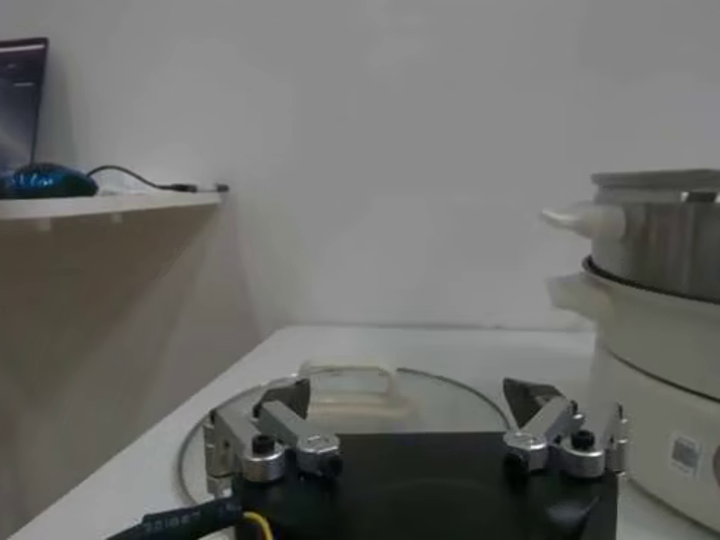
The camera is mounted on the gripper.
1. Which has the larger depth value, the spot at pixel (x=447, y=330) or the spot at pixel (x=153, y=201)?
The spot at pixel (x=447, y=330).
2. In this image, is the spot at pixel (x=565, y=225) over 800 millimetres away from the camera? True or false?
False.
3. How much distance separates the camera from the spot at pixel (x=258, y=93), in millimeters?
739 millimetres.
4. Please compare the spot at pixel (x=269, y=204) and the spot at pixel (x=622, y=379) and say which is nearer to the camera.
The spot at pixel (x=622, y=379).
5. Find the distance between the spot at pixel (x=622, y=379) and the spot at pixel (x=565, y=225). [millimeters]
113 millimetres.
6. What distance is there between the spot at pixel (x=269, y=204) and the spot at pixel (x=447, y=330), in millimeters?
337 millimetres.
